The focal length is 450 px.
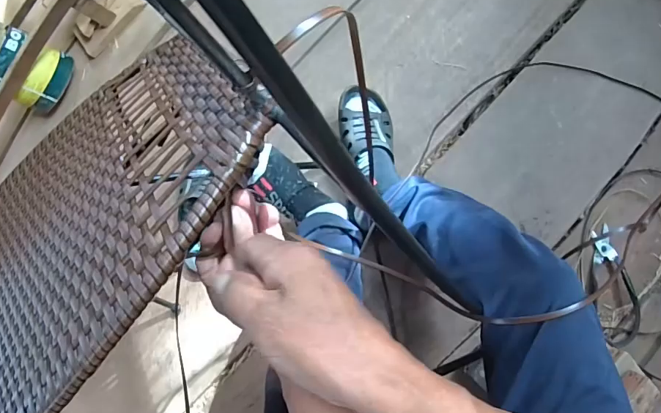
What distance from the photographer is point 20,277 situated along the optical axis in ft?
1.13

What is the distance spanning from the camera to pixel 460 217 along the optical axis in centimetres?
57.0

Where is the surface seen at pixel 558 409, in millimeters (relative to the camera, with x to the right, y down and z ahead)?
(220, 174, 351)

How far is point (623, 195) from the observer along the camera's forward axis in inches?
29.08

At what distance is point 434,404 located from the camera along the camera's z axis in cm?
19.8

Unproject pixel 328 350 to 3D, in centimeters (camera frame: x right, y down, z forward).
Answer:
(0.0, 6.7, 20.3)

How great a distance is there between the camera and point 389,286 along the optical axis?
77.3 centimetres

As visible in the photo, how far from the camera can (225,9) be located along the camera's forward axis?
13.4cm

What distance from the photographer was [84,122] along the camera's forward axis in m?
0.42

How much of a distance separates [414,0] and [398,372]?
2.680ft

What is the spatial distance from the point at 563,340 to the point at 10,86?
3.570 feet

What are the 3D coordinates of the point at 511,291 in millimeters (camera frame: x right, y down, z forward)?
(180, 76, 414)

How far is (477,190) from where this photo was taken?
764mm

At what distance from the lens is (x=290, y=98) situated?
170 millimetres
